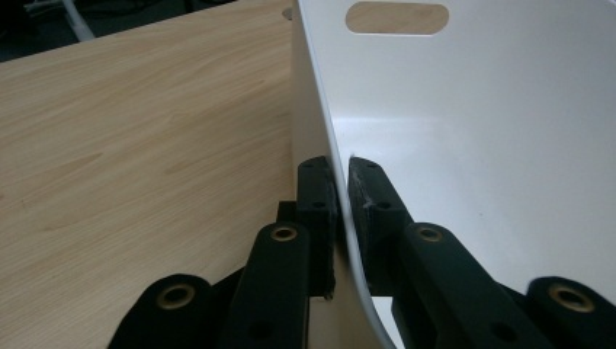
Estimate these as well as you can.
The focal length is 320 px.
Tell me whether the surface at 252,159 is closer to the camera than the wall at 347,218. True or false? false
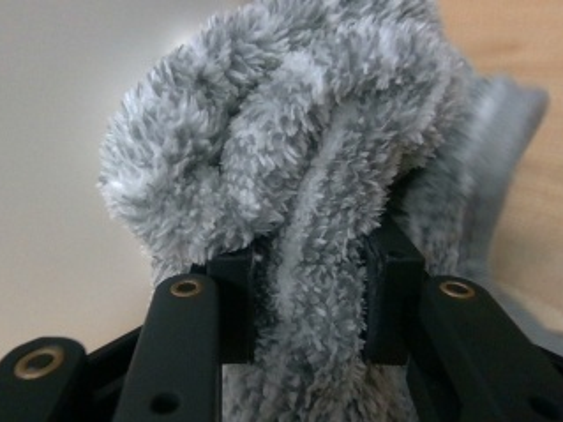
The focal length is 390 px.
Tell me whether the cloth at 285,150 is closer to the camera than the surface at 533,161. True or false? true
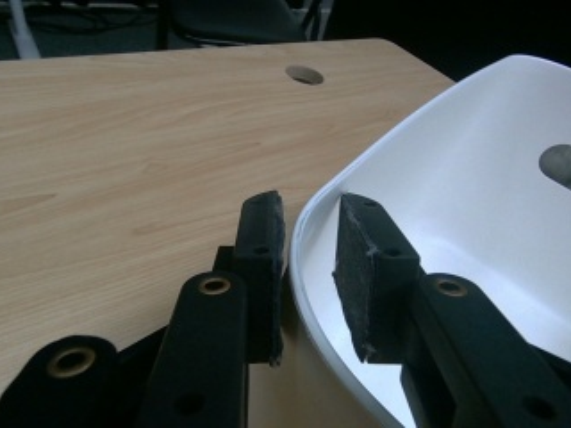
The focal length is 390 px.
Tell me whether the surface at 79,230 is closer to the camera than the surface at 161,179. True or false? true
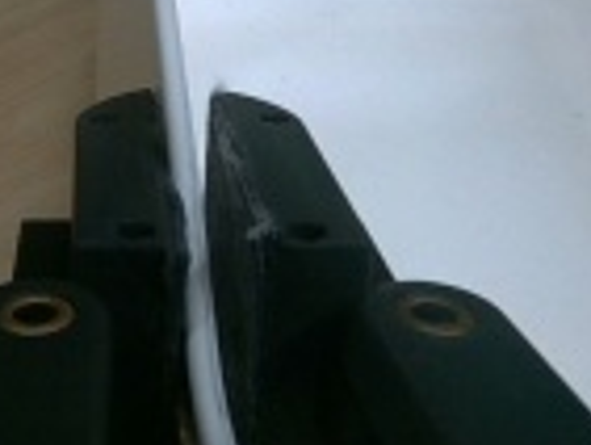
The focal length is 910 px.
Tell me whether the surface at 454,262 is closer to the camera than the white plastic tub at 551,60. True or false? true
